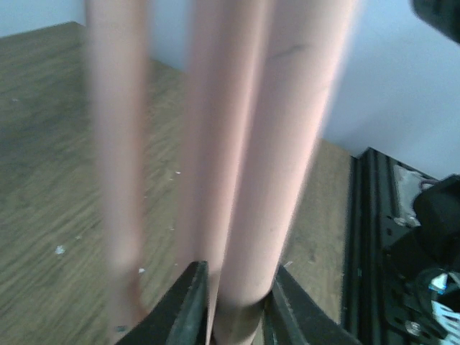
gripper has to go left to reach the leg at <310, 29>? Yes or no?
no
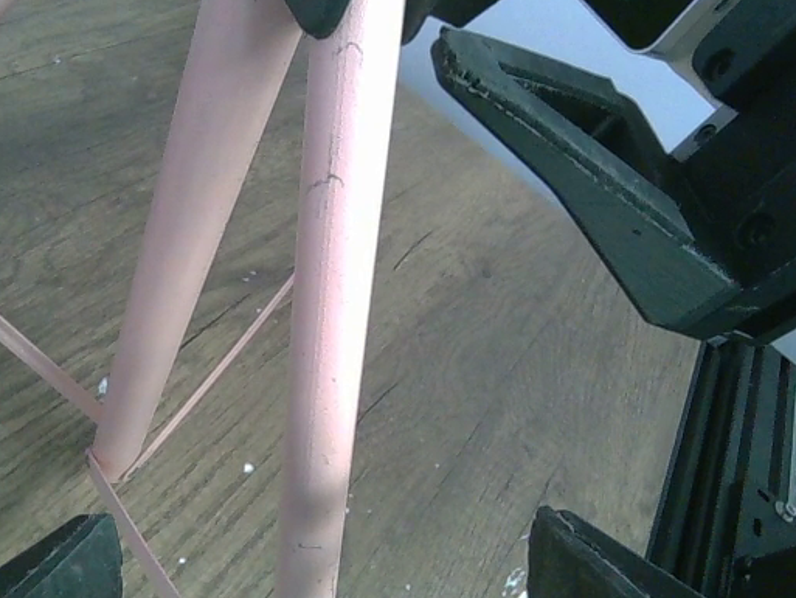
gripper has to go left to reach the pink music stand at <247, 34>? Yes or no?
yes
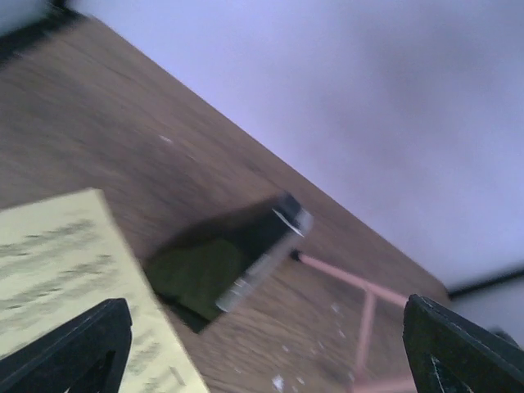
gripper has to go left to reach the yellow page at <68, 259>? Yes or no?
yes
